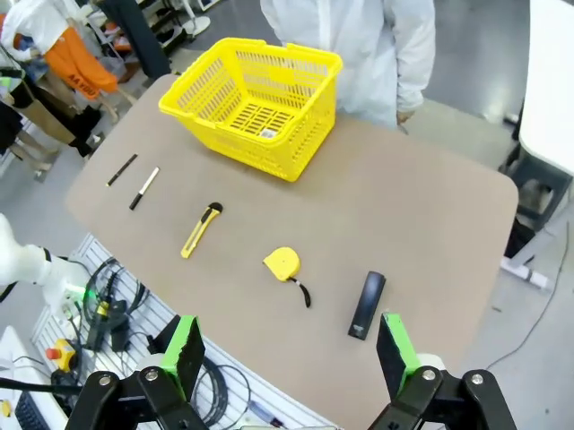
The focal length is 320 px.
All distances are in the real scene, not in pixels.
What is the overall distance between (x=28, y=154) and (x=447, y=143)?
3.559 m

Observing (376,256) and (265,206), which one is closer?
(376,256)

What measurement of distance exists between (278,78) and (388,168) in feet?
1.108

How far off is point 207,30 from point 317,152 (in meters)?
2.986

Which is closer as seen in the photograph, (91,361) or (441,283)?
(441,283)

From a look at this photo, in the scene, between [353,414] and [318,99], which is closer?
[353,414]

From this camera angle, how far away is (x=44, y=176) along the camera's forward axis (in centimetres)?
264.3

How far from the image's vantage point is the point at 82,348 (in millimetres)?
797

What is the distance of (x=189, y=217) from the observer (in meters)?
0.743

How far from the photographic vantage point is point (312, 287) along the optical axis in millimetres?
602

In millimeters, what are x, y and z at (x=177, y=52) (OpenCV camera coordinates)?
(-1110, -1726, 2864)

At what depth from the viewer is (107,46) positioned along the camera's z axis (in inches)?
112.12

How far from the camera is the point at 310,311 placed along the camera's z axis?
583 mm

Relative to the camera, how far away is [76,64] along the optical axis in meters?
1.994

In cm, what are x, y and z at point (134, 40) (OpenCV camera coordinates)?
(-119.7, -142.7, 207.9)

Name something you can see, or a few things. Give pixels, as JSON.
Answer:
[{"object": "small white sticker", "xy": [266, 133]}]

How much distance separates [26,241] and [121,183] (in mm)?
2384

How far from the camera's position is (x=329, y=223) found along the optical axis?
2.129 ft
